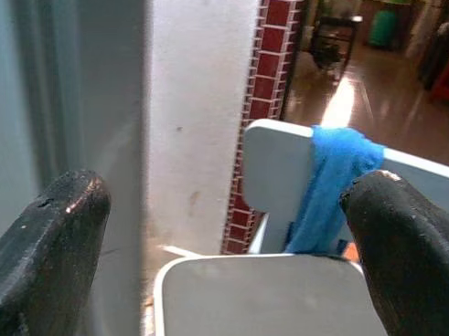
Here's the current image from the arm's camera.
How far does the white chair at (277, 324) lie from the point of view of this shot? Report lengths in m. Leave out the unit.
0.505
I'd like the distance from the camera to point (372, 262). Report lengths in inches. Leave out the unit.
3.5
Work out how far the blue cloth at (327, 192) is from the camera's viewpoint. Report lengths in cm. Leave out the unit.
57.5
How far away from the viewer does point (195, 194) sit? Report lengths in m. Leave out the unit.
0.961
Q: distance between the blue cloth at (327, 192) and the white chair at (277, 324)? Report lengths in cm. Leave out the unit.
21.0
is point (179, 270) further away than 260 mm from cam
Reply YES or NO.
YES
